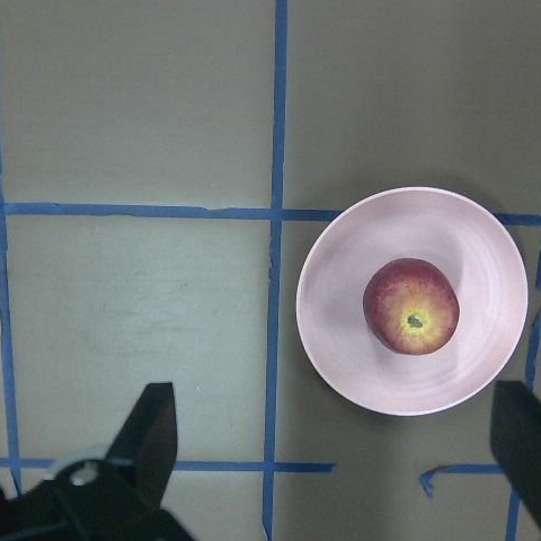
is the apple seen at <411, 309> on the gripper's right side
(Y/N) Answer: Y
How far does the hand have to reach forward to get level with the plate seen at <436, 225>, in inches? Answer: 11.9 in
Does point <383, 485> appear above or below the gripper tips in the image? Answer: below
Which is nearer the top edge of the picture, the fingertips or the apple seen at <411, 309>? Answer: the apple seen at <411, 309>
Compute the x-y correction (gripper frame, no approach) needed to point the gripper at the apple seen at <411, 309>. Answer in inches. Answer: 2.8 in to the right, then 1.6 in down
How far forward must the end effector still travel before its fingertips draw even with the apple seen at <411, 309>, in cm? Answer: 23.8 cm
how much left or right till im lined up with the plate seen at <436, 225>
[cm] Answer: 10.3 cm to the right
